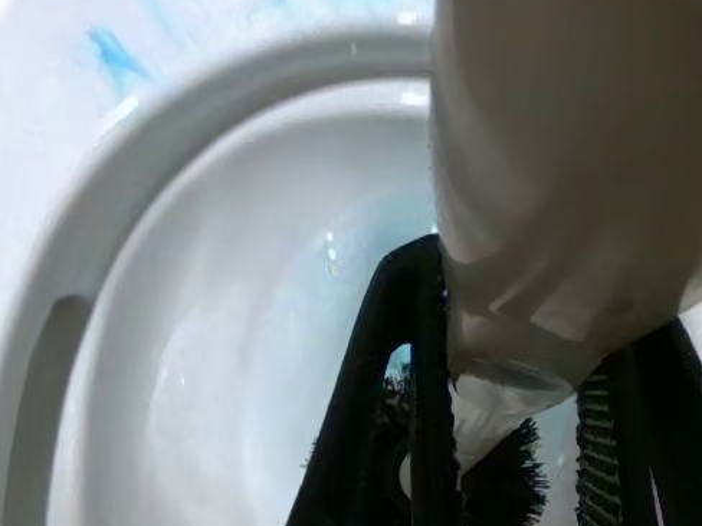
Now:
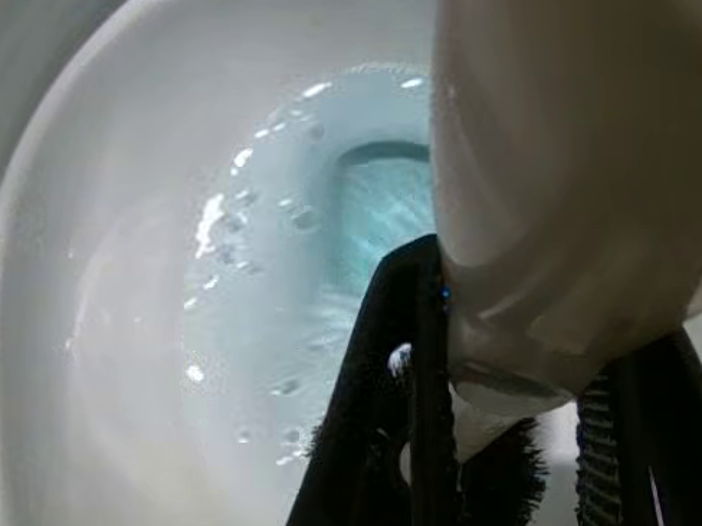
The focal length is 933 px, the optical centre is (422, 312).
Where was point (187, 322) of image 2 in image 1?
[248, 384]
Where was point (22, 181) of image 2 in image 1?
[124, 275]
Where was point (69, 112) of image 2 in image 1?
[168, 220]
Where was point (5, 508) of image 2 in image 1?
out of view
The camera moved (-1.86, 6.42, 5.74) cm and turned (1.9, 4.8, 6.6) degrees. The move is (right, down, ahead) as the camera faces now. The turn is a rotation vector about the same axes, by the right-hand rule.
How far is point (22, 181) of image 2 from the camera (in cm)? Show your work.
Same point in image 1: (124, 275)
Lens distortion: small
Corrected for the turn = (124, 275) rotated by (-1.9, -4.8, -6.6) degrees = (35, 345)
Parallax in y = 345 - 181 = 164 px
Pixels from centre = 345 - 312 = 33 px
Depth = (focal length * move down - pixels from centre * move ahead) / parallax = (933 * 6.42 - 33 * 5.74) / 164 = (5989.86 - 189.42) / 164 = 5800.44 / 164 = 35.4 cm
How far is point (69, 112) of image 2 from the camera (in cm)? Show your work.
Same point in image 1: (168, 220)
Lens distortion: small
Corrected for the turn = (168, 220) rotated by (-1.9, -4.8, -6.6) degrees = (75, 284)
Parallax in y = 284 - 112 = 172 px
Pixels from centre = 284 - 312 = -28 px
Depth = (focal length * move down - pixels from centre * move ahead) / parallax = (933 * 6.42 - (-28) * 5.74) / 172 = (5989.86 - (-160.72)) / 172 = 6150.58 / 172 = 35.8 cm
